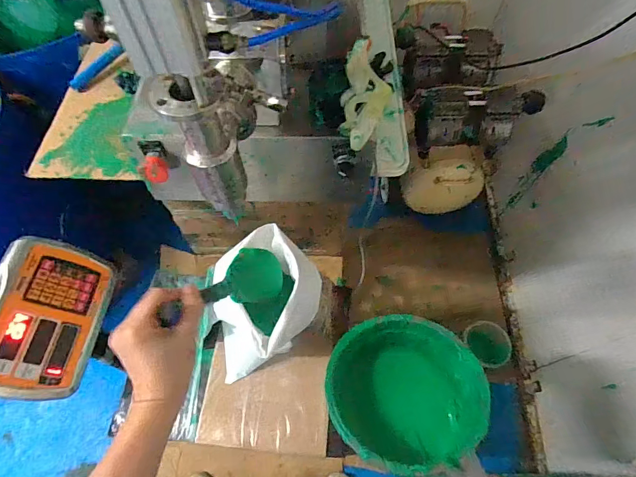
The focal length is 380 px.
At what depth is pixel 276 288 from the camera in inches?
22.83

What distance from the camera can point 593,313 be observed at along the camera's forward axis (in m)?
0.974

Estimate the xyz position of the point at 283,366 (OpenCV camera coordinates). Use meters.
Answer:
(-0.065, 0.240, 0.710)

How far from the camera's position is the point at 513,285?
129.7cm

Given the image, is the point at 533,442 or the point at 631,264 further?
the point at 533,442

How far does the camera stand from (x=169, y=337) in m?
0.352

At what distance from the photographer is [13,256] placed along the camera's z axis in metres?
0.600

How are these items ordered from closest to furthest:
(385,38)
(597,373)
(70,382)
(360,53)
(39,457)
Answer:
(360,53) → (70,382) → (385,38) → (597,373) → (39,457)

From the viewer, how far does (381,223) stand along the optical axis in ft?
4.612

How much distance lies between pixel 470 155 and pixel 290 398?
0.944m

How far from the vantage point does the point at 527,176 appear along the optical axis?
1.237m

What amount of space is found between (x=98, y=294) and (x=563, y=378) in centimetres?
117.6

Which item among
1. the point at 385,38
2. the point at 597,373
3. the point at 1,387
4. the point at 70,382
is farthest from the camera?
the point at 597,373

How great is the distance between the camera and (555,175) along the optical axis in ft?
3.656

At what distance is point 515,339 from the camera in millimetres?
1262

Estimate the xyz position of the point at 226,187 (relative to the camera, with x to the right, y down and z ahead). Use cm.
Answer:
(-8.0, -4.5, 33.0)

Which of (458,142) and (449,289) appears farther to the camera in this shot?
(449,289)

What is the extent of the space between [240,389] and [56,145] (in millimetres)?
541

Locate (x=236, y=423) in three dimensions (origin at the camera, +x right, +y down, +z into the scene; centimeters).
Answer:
(-14.3, 32.3, 65.9)

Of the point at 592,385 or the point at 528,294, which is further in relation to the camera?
the point at 528,294

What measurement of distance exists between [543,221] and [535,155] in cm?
20.8

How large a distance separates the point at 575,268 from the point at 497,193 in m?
0.435

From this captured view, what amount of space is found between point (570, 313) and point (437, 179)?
537 millimetres
